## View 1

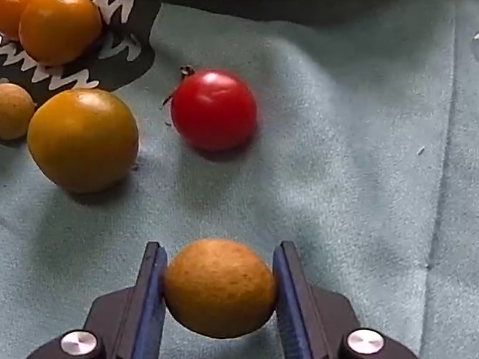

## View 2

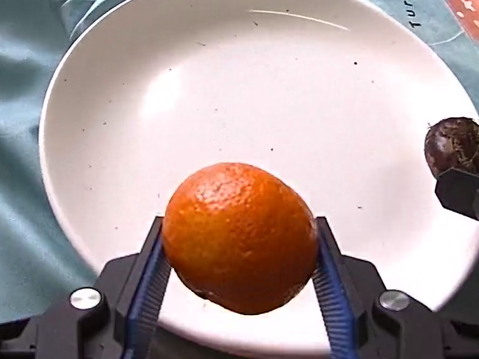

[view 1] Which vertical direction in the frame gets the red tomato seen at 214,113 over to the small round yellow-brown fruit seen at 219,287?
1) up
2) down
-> 2
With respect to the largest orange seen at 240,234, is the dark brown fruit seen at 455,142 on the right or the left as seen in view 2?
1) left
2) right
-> 2
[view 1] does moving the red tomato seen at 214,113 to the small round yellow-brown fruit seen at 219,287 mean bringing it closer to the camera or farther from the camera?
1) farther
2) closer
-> 2
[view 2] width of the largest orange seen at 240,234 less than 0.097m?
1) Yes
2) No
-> 1
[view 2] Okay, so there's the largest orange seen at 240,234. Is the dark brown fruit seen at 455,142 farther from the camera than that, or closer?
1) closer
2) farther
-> 2
